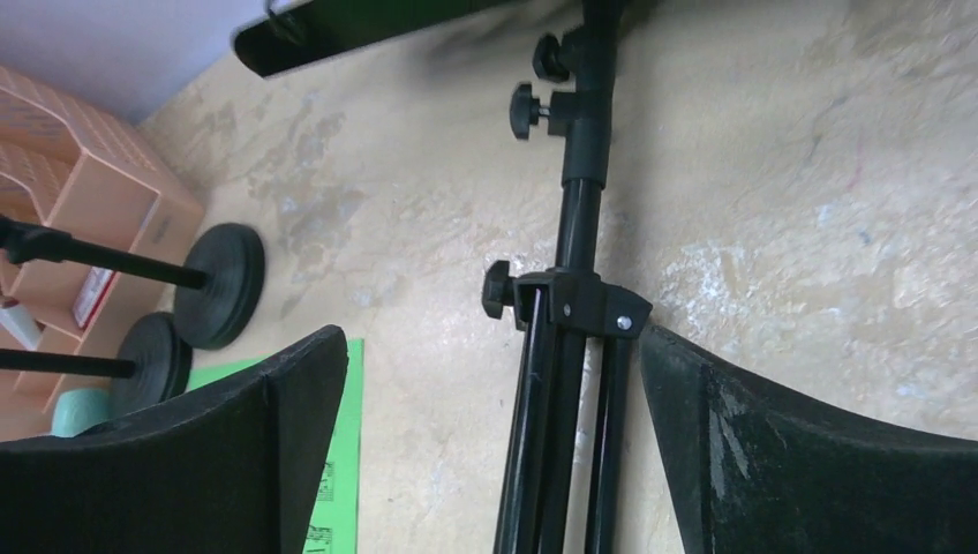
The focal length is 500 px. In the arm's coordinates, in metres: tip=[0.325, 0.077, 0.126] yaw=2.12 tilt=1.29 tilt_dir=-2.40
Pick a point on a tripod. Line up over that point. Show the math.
Tripod: pixel (572, 308)
Spot straight below the gripper: (608, 377)
Offset right in the image ≈ -0.002 m
Offset up in the image ≈ 0.025 m
Image right, in the arm's axes = (cos(yaw), sin(yaw)) = (cos(2.12), sin(2.12)) = (-0.522, 0.853)
Image up, in the arm's axes = (-sin(yaw), cos(yaw)) = (-0.853, -0.522)
Move = offset right × image right + offset up × image up = -0.002 × (-0.522, 0.853) + 0.025 × (-0.853, -0.522) = (-0.020, -0.015) m
Goal = tip + move = (0.325, 0.077) + (-0.020, -0.015) = (0.305, 0.062) m
Distance to move = √((-0.020)² + (-0.015)²) = 0.025 m
Lined up to begin with (within 0.02 m)? 0.025 ≥ 0.02, so no
